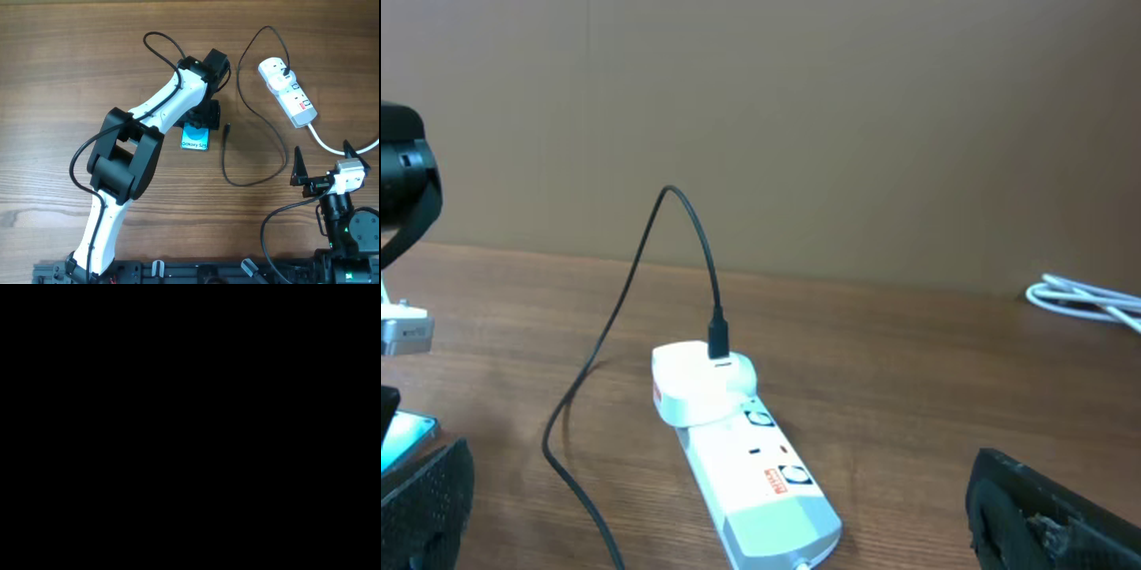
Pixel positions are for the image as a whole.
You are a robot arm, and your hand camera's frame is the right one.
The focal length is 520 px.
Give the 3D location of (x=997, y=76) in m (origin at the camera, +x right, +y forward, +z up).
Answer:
(0.243, 0.546, 0.215)

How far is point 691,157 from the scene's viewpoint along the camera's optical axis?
1.948ft

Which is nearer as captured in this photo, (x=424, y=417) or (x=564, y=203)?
(x=424, y=417)

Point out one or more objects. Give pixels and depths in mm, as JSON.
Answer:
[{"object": "socket", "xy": [758, 482], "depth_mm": 307}]

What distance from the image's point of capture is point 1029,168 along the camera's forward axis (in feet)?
1.928

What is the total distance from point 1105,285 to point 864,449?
0.445 m

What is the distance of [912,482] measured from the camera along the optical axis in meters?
0.357

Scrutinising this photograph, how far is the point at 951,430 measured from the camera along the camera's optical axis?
411mm

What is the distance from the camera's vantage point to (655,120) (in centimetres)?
57.7

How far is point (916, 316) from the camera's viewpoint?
1.917 ft

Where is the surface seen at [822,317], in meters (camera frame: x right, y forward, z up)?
(0.064, 0.559, -0.035)

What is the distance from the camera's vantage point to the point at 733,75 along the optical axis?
1.815ft

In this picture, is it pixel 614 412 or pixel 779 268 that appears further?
pixel 779 268

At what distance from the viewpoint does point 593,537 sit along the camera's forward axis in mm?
287

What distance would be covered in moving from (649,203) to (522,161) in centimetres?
16.2

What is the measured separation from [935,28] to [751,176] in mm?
239

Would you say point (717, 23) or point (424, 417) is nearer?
point (424, 417)

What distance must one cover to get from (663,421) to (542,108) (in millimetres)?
404
